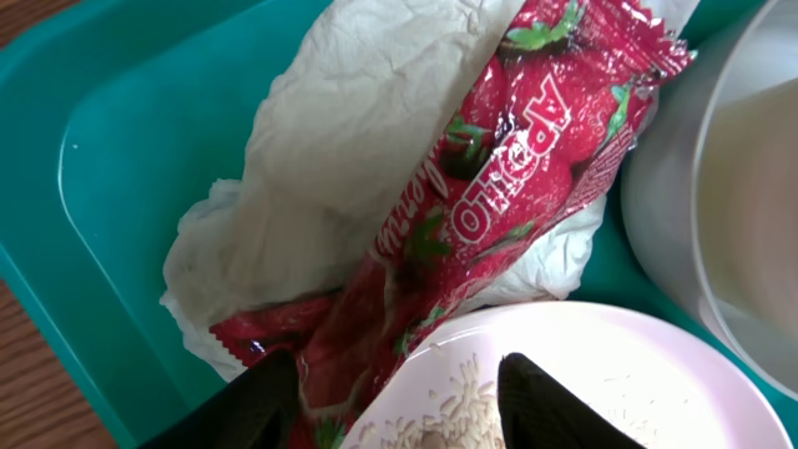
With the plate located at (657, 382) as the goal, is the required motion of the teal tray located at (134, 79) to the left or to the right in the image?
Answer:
right
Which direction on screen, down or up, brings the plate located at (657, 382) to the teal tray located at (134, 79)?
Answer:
up
